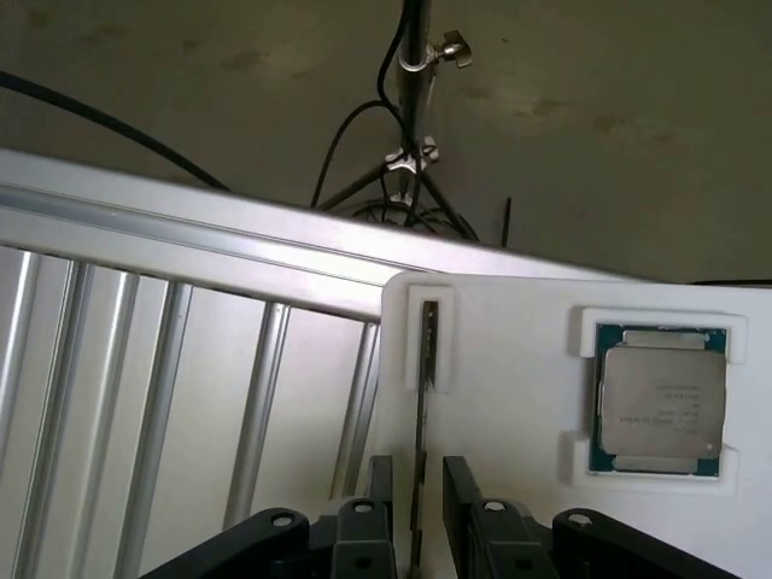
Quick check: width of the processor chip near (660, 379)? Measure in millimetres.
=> From the image, the width of the processor chip near (660, 379) is estimated at 43 millimetres.
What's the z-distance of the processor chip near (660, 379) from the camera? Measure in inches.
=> From where the picture was taken, the processor chip near (660, 379) is about 6.4 inches away.
